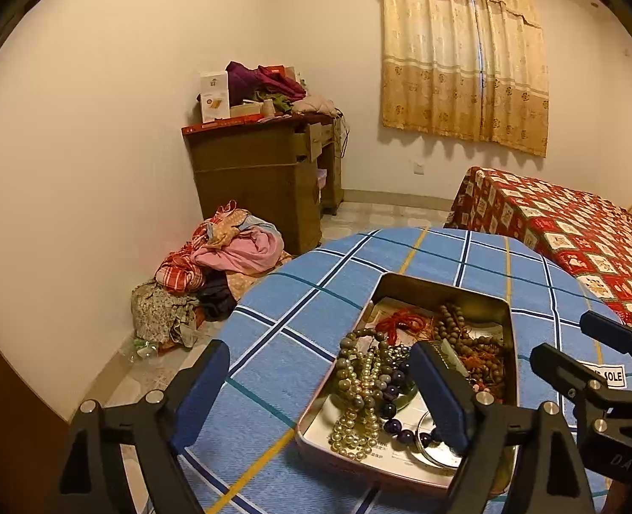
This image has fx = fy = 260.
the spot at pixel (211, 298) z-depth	105 cm
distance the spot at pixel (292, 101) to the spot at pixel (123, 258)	121 cm
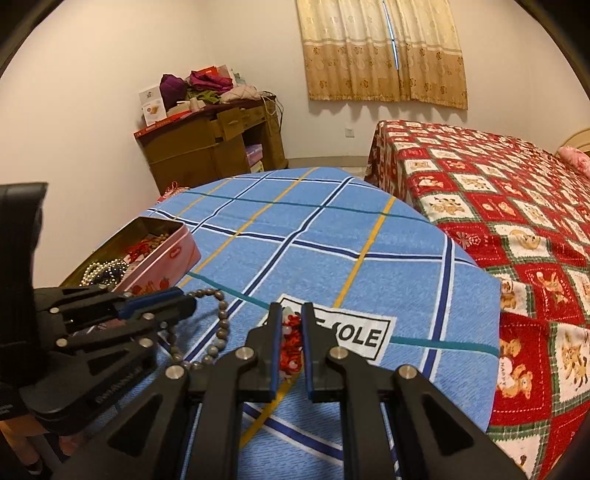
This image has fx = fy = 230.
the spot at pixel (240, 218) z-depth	30 cm
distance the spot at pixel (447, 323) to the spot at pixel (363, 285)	7 cm
